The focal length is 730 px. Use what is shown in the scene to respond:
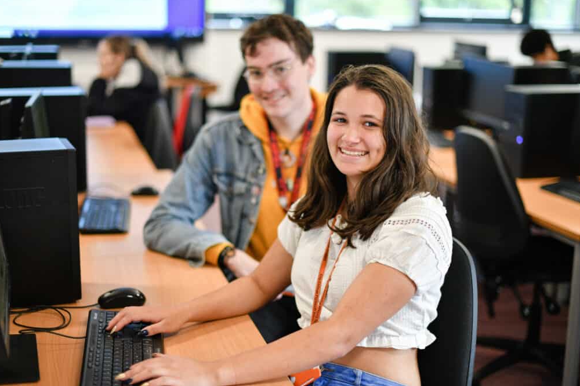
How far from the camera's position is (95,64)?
6.01m

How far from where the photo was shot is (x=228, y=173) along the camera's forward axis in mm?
2180

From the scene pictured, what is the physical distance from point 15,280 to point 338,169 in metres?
0.74

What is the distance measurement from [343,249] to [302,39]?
2.92 ft

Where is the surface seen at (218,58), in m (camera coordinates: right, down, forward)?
(-0.63, -1.18, 6.41)

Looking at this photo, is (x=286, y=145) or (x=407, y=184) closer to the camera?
(x=407, y=184)

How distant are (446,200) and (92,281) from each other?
2113mm

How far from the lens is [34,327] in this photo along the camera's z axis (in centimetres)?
152

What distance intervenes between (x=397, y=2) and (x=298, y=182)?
516 cm

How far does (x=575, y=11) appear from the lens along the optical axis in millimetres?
7342

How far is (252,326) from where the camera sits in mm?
1574

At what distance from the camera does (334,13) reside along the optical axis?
6.75 m

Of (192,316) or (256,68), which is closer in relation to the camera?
(192,316)

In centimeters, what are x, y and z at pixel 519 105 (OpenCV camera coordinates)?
(97, -37, 306)

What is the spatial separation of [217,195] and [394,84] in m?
0.91

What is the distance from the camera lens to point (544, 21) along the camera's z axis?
7268 millimetres

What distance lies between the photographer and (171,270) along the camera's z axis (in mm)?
1907

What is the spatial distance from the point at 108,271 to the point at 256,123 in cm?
62

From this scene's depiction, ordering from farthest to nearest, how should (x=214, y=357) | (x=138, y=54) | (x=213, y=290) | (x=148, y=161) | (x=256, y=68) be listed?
1. (x=138, y=54)
2. (x=148, y=161)
3. (x=256, y=68)
4. (x=213, y=290)
5. (x=214, y=357)

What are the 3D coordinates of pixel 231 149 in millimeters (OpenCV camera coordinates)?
(-176, -129, 2174)

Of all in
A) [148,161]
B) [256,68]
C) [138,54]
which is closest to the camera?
[256,68]

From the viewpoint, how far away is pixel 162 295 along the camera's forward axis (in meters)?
1.73

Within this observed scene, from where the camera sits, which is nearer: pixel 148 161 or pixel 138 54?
pixel 148 161
